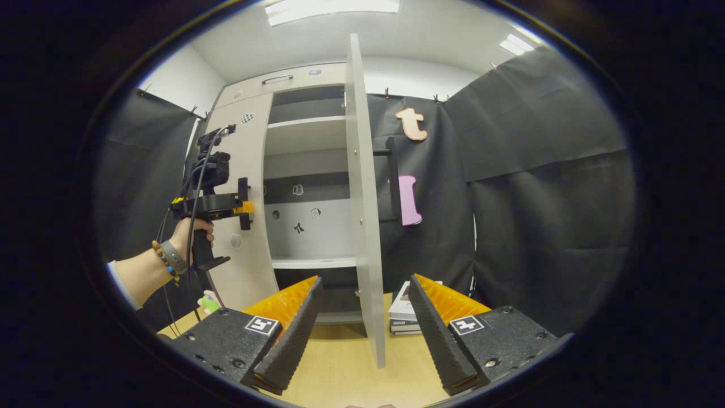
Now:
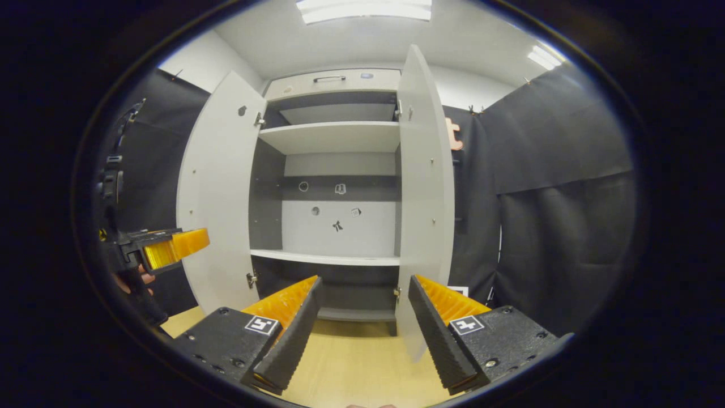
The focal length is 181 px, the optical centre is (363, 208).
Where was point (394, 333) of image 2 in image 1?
[365, 334]
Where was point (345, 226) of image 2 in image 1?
[306, 227]
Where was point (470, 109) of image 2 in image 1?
[435, 98]
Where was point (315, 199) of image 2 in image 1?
[274, 202]
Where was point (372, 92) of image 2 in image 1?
[319, 88]
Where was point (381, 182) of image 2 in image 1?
[338, 179]
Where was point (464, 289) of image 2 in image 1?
[441, 282]
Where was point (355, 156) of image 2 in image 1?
[310, 155]
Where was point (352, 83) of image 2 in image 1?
[299, 81]
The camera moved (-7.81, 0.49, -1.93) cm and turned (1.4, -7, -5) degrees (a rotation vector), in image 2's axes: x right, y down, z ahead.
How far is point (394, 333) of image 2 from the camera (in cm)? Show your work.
In image 1: (365, 334)
Lens distortion: too large to triangulate
Estimated depth ≈ 50.2 cm
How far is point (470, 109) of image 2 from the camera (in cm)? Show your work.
In image 1: (435, 98)
Lens distortion: too large to triangulate
Estimated depth ≈ 100.7 cm
